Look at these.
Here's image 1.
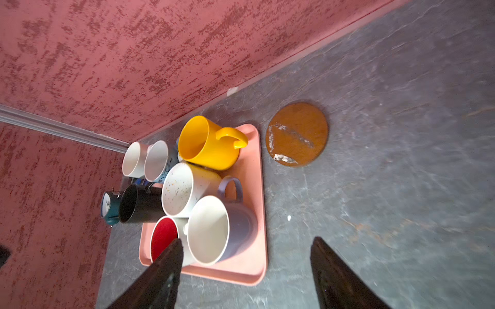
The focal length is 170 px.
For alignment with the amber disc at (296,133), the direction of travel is right.
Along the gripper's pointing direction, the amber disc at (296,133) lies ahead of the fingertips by 0.217 meters.
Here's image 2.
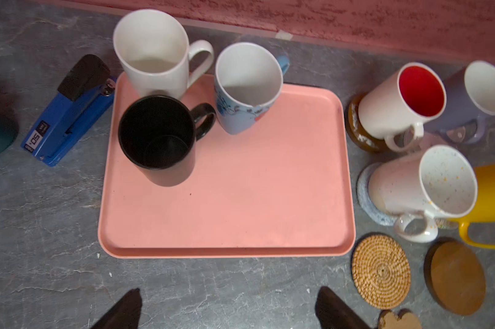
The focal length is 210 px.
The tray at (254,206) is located 0.234 meters from the end effector's fingertips.
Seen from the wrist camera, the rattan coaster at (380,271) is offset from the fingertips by 0.250 meters to the right.
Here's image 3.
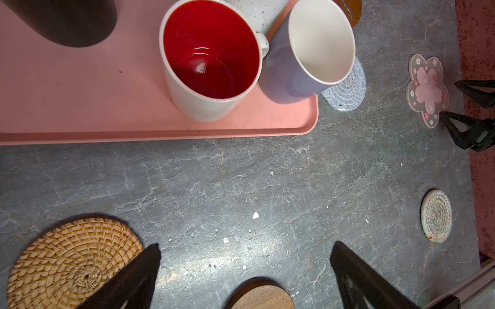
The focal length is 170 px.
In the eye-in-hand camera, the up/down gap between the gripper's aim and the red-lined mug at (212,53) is 0.094 meters up.
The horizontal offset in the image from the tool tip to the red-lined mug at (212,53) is 0.037 meters to the left.
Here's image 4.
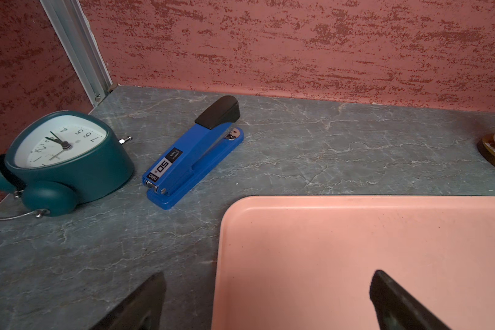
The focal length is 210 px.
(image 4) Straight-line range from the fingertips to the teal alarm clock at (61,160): 0.217 meters.
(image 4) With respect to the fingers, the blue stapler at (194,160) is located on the left.
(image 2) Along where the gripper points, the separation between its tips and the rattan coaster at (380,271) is 0.174 meters.
